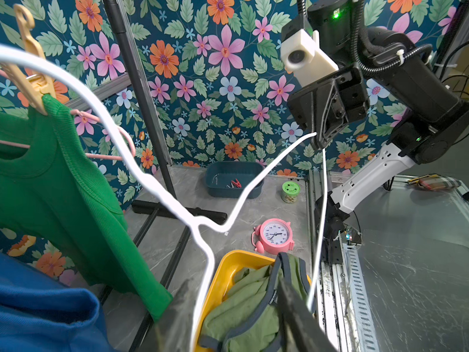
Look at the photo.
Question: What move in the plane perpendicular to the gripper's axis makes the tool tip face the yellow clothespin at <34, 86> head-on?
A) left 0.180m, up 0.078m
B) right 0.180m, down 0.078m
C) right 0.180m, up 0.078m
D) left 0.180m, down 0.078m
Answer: A) left 0.180m, up 0.078m

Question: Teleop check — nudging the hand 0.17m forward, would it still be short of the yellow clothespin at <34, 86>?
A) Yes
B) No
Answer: B) No

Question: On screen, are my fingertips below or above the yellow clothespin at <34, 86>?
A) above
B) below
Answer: B) below

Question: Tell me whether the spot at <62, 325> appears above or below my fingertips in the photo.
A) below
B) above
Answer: A) below

